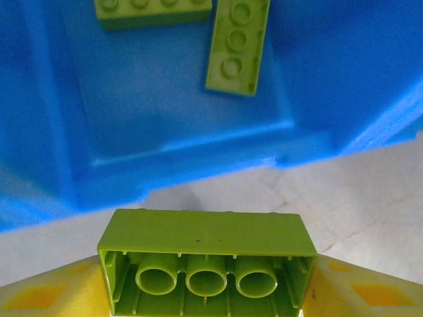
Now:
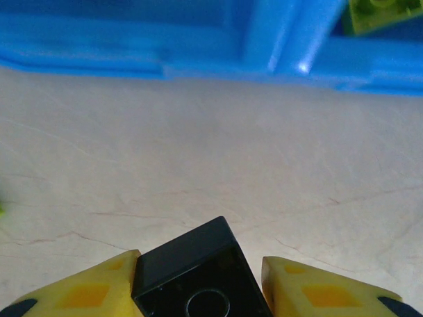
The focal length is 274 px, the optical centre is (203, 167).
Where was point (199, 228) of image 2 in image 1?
on the gripper
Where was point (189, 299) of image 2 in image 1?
moved
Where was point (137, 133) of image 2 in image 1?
out of view
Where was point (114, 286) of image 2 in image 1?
on the gripper
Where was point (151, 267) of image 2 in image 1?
on the gripper
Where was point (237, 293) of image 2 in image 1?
moved
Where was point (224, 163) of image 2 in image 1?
[51, 259]
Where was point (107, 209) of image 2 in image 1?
out of view
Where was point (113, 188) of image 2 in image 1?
out of view
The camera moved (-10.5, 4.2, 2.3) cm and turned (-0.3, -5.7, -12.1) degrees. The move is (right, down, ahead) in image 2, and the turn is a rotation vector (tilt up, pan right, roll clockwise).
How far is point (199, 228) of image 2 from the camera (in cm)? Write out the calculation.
In image 1: it moves with the camera, so can't triangulate
Depth ≈ 8.7 cm
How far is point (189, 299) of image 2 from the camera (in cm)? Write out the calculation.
In image 1: it moved, so can't triangulate
Depth ≈ 7.4 cm
